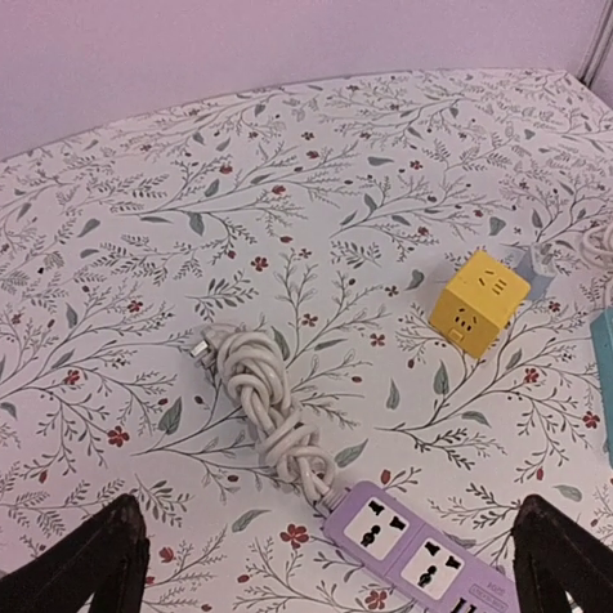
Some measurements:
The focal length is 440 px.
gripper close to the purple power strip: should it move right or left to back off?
left
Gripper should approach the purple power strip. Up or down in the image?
down
